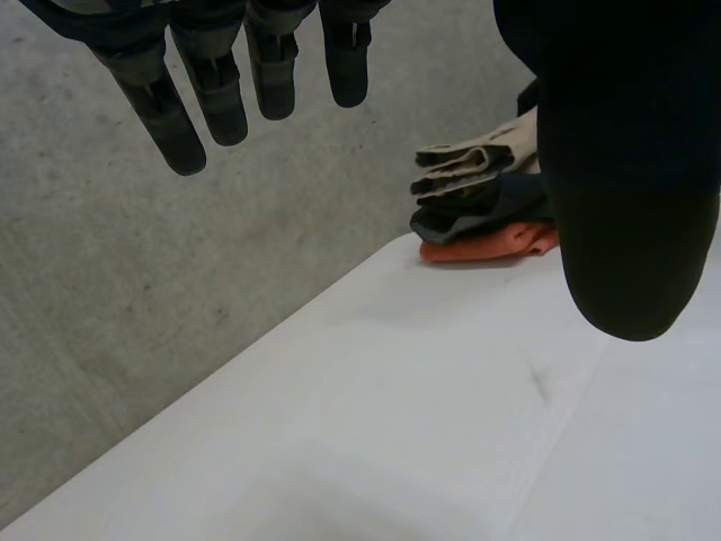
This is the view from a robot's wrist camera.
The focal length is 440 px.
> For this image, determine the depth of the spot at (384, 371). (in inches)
18.9 in
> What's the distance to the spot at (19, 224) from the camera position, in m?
0.548 m
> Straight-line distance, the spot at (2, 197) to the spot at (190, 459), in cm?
39.5 cm
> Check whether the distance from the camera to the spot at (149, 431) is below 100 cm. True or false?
True
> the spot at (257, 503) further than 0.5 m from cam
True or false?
False
